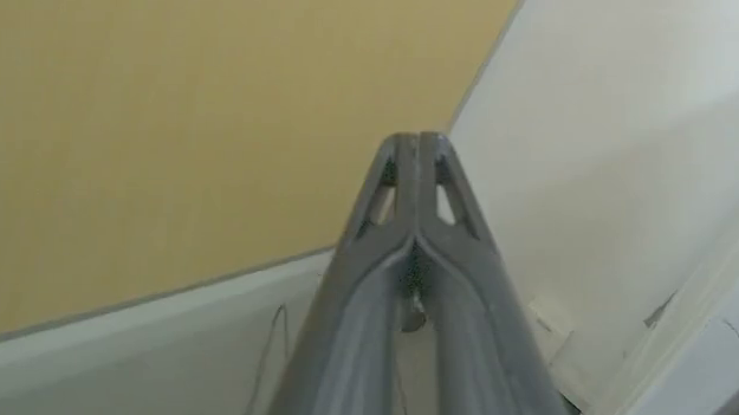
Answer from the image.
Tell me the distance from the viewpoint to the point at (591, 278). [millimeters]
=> around 1069 mm
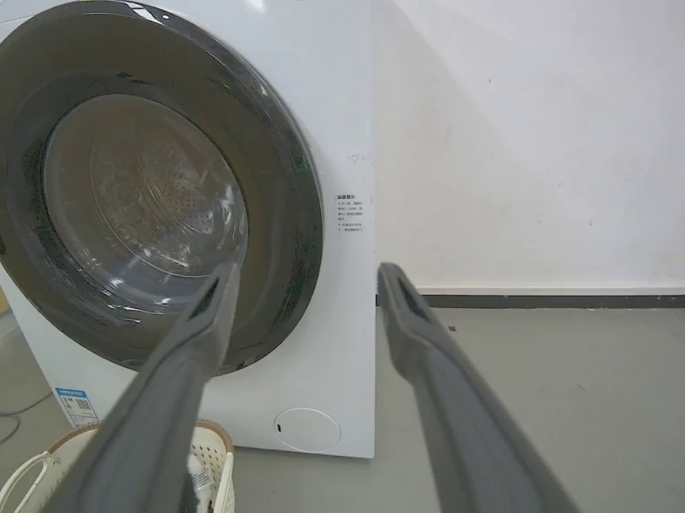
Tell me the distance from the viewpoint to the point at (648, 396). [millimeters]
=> around 762 mm
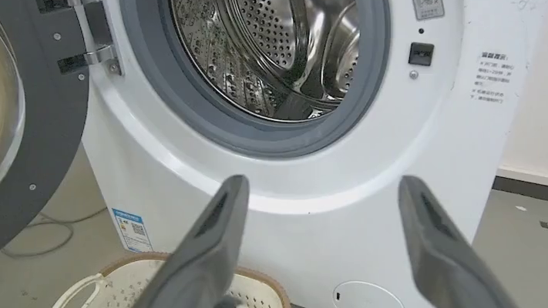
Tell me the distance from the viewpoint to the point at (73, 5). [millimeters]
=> around 488 mm
